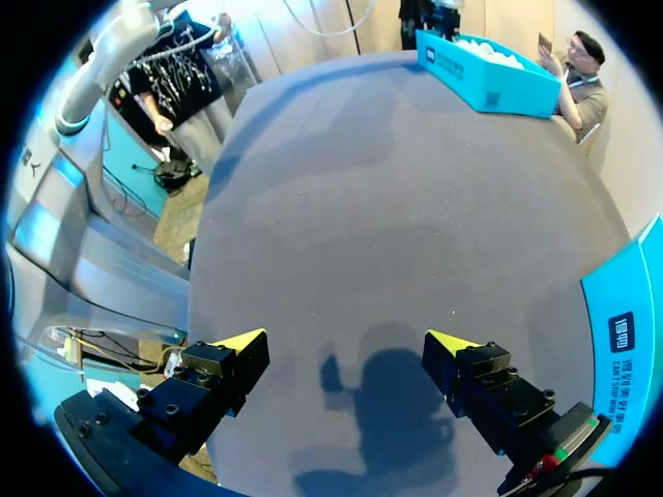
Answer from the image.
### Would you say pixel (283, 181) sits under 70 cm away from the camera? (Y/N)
Y

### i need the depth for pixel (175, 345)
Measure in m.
It's 0.593 m away.

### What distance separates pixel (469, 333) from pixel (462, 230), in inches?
I get 5.3 in.

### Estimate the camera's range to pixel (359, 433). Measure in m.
The depth is 0.191 m.

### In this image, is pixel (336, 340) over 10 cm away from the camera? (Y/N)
Y

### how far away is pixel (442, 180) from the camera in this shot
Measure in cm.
Depth: 29.7 cm.

